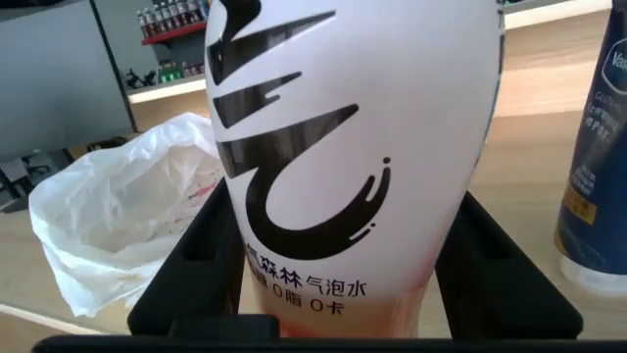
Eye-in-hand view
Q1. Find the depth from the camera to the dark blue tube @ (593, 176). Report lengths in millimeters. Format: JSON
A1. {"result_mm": 204}

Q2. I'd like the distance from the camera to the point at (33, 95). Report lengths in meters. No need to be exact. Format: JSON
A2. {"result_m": 0.80}

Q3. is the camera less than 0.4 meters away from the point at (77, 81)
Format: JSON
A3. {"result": false}

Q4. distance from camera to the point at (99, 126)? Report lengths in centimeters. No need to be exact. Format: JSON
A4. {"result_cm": 78}

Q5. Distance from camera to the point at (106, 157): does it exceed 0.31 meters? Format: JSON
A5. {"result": true}

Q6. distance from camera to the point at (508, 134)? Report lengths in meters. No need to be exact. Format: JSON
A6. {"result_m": 0.50}

